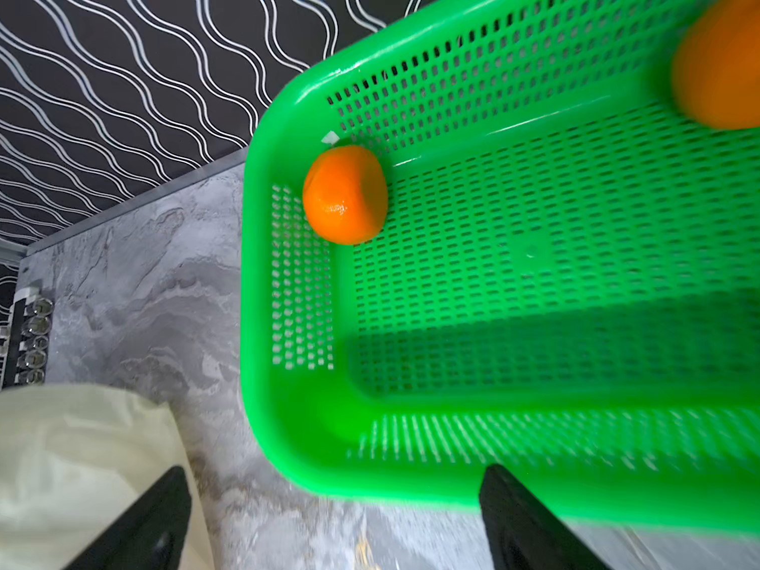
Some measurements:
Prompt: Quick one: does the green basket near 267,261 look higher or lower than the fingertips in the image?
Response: higher

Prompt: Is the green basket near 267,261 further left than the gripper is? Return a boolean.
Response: true

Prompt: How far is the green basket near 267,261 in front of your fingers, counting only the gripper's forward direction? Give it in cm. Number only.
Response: 16.5

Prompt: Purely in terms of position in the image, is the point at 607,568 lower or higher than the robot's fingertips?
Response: lower

